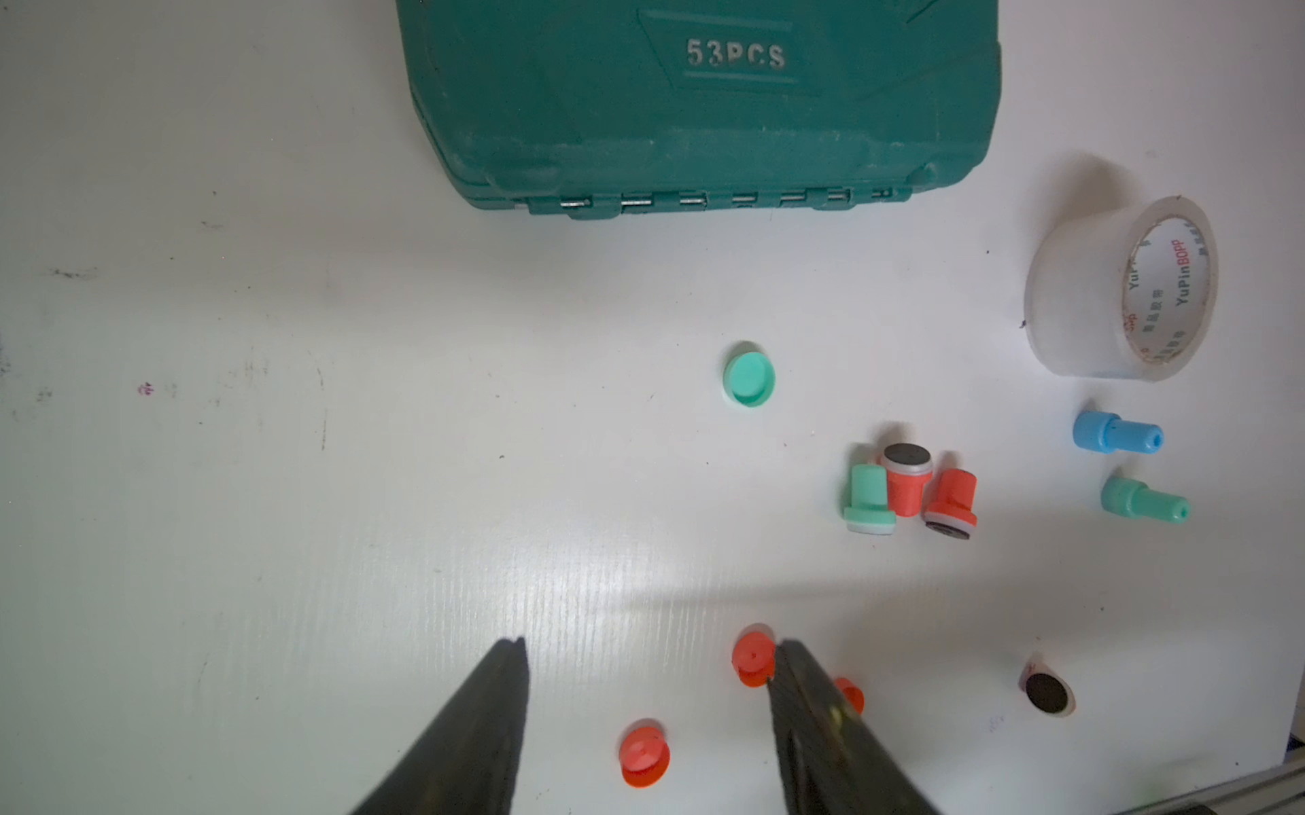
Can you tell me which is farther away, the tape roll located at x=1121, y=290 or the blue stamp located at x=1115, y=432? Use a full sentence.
Between the blue stamp located at x=1115, y=432 and the tape roll located at x=1121, y=290, the one that lies farther from the camera is the blue stamp.

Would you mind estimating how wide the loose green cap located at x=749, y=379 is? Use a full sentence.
In reality, the loose green cap located at x=749, y=379 is 2.9 centimetres wide.

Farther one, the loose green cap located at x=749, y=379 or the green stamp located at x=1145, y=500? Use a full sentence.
Ranking the loose green cap located at x=749, y=379 and the green stamp located at x=1145, y=500 by depth, the farther comes out as the green stamp.

